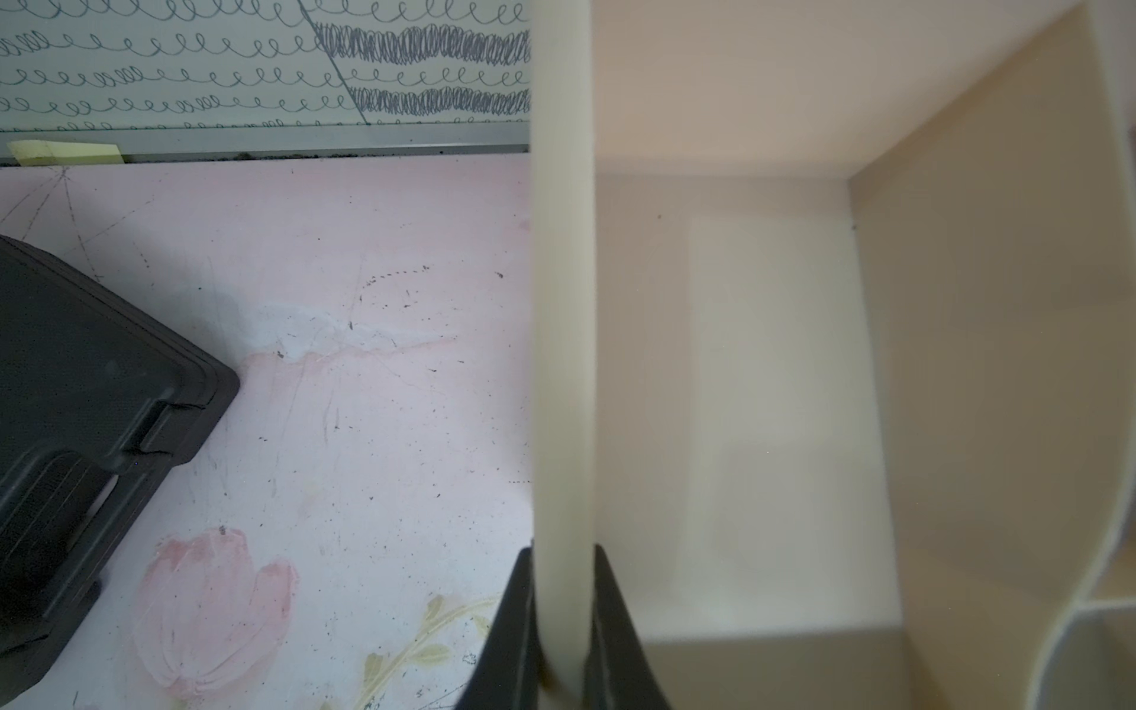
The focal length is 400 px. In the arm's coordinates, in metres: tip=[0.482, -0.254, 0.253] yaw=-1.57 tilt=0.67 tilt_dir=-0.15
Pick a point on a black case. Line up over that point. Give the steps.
Black case: pixel (116, 397)
Spot straight below the gripper: (560, 570)
Error right in the picture ≈ -0.254 m
Error up in the picture ≈ 0.048 m
Picture right, in the arm's axes = (cos(yaw), sin(yaw)) = (cos(-1.57), sin(-1.57)) = (0.001, -1.000)
Picture up, in the arm's axes = (-sin(yaw), cos(yaw)) = (1.000, 0.001)
Move = error right × picture right + error up × picture up = -0.254 × (0.001, -1.000) + 0.048 × (1.000, 0.001) = (0.048, 0.254) m
Goal = tip + move = (0.482, -0.254) + (0.048, 0.254) = (0.530, 0.000) m
Distance to move = √(0.048² + 0.254²) = 0.258 m
Lined up before moving (within 0.02 m)? 0.258 ≥ 0.02, so no
